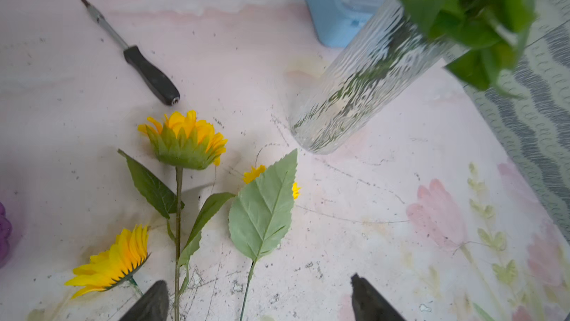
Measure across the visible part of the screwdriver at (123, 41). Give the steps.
Actual span ≈ 17.6 cm
Edge pixels: (90, 2), (176, 103)
Span in pixels = sqrt((176 - 90)^2 + (103 - 2)^2) = 133 px
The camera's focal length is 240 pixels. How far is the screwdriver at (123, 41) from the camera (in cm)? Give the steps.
Distance = focal length * actual span / span in pixels = 240 * 17.6 / 133 = 31.8 cm
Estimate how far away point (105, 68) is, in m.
0.30
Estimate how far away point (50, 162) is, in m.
0.25
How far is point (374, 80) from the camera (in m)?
0.23
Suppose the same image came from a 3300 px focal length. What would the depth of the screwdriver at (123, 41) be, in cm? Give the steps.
Distance = focal length * actual span / span in pixels = 3300 * 17.6 / 133 = 436.7 cm
